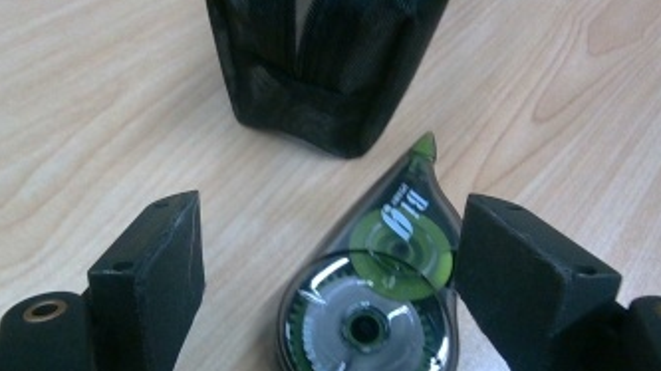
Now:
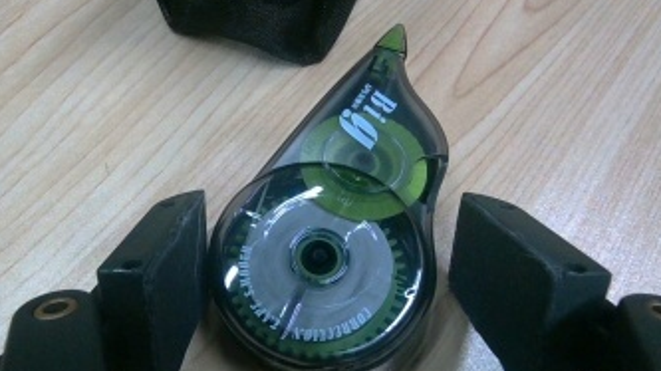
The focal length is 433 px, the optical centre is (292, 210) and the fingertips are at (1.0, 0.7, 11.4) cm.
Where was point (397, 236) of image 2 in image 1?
[426, 314]
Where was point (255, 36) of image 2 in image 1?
[308, 133]
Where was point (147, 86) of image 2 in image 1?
[218, 169]
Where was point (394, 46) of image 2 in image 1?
[425, 152]
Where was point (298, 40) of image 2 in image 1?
[345, 139]
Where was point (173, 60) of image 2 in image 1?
[239, 148]
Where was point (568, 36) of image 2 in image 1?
[569, 146]
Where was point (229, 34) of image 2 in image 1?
[286, 129]
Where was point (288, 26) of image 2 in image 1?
[338, 128]
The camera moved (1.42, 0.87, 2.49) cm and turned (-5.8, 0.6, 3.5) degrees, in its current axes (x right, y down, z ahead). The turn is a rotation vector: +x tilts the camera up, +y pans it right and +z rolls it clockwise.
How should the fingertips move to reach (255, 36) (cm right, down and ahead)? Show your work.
Match in image 1: (308, 133)
Lens distortion: small
Corrected for the turn = (308, 133) rotated by (5.8, -0.6, -3.5) degrees = (298, 86)
Shift in y = 86 − 36 = 50 px
Pixels from centre = 86 − 210 = -124 px
Depth = (focal length × move down − pixels from centre × move ahead) / shift = (433 × 0.87 − (-124) × 2.49) / 50 = (376.71 − (-308.76)) / 50 = 685.47 / 50 = 13.7 cm
Right of the camera = (x − centre x) × depth / focal length = (255 − 292) × 13.7 / 433 = -1.2 cm
Down from the camera = (y − centre y) × depth / focal length = (36 − 210) × 13.7 / 433 = -5.5 cm
From the fingertips = (right, down, depth) − fingertips = (-1.2, -5.5, 13.7) − (1.0, 0.7, 11.4) = (-2.2, -6.2, 2.3) cm
Is that point where the fingertips would close? no
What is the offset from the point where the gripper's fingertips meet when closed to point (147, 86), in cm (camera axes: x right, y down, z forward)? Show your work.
Match in image 1: (218, 169)
Lens distortion: small
Corrected for the turn = (218, 169) rotated by (5.8, -0.6, -3.5) degrees = (208, 129)
Shift in x = 208 − 147 = 61 px
Pixels from centre = 208 − 292 = -84 px
Depth = (focal length × move right − pixels from centre × move ahead) / shift = (433 × 1.42 − (-84) × 2.49) / 61 = (614.86 − (-209.16)) / 61 = 824.02 / 61 = 13.5 cm
Right of the camera = (x − centre x) × depth / focal length = (147 − 292) × 13.5 / 433 = -4.5 cm
Down from the camera = (y − centre y) × depth / focal length = (86 − 210) × 13.5 / 433 = -3.9 cm
From the fingertips = (right, down, depth) − fingertips = (-4.5, -3.9, 13.5) − (1.0, 0.7, 11.4) = (-5.5, -4.6, 2.1) cm
Is that point where the fingertips would close? no
